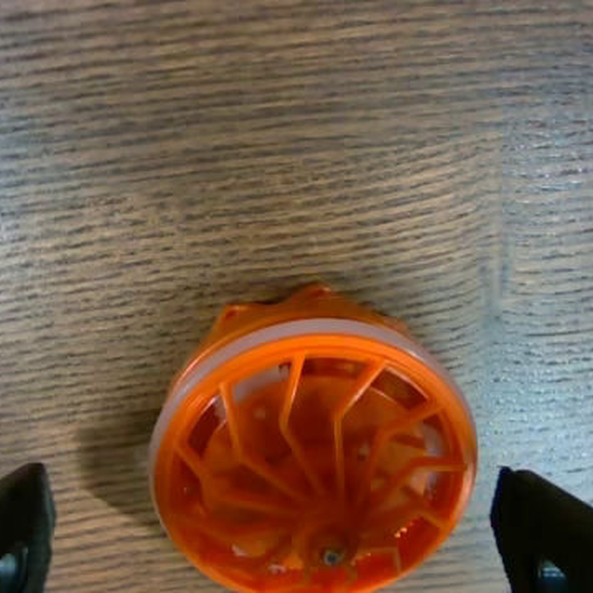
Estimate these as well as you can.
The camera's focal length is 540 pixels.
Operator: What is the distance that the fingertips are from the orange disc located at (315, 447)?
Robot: 1.9 cm
